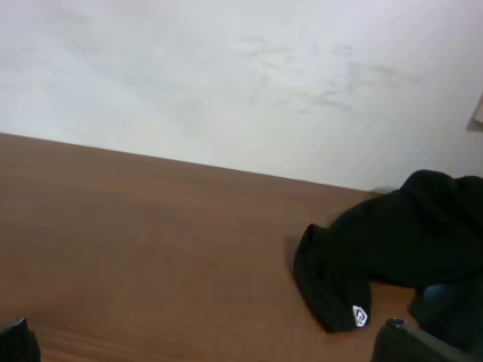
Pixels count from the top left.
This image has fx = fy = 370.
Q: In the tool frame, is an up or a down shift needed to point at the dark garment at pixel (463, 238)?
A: down
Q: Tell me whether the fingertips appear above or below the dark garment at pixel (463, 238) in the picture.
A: below
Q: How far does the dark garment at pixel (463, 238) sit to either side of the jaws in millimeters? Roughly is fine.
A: 273mm right
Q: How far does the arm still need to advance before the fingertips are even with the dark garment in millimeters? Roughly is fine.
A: 266mm
